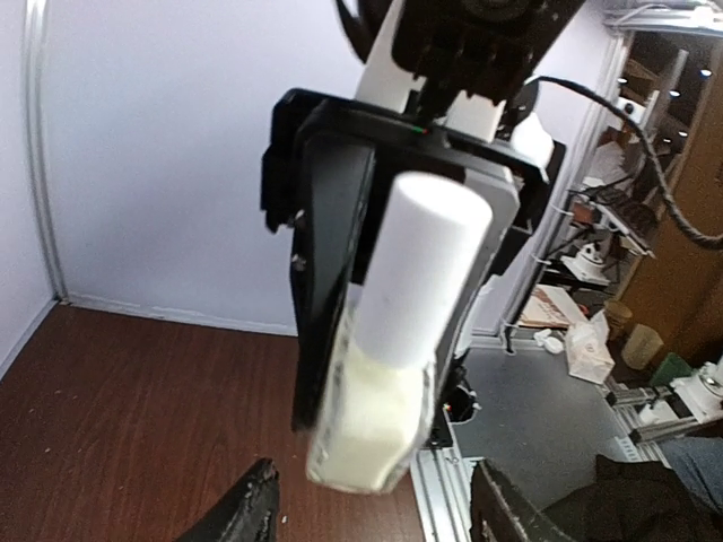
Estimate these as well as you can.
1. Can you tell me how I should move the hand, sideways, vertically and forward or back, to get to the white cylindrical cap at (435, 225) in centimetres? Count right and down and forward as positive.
0.8, -7.2, -1.2
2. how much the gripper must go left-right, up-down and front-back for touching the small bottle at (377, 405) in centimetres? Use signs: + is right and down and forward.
0.0, -4.1, -1.3
